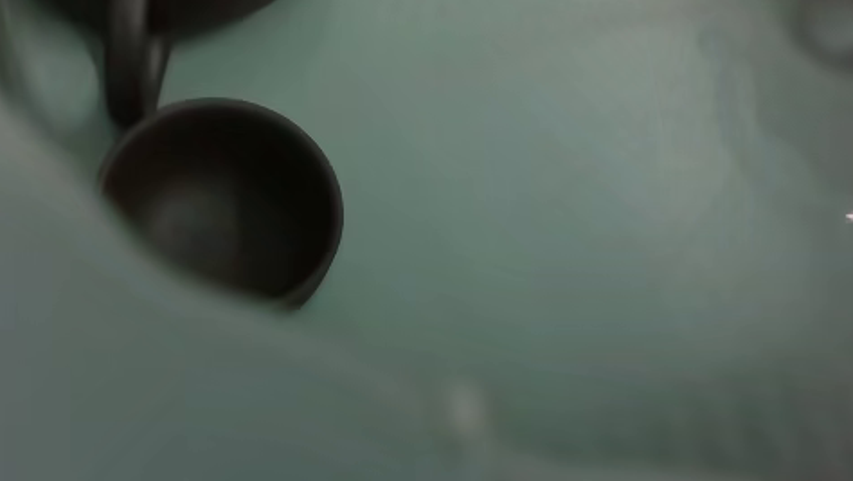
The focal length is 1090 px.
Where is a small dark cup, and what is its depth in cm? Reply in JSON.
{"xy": [218, 181], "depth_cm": 24.3}
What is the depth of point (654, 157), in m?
0.273
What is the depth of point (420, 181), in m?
0.269
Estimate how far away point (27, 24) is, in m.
0.253
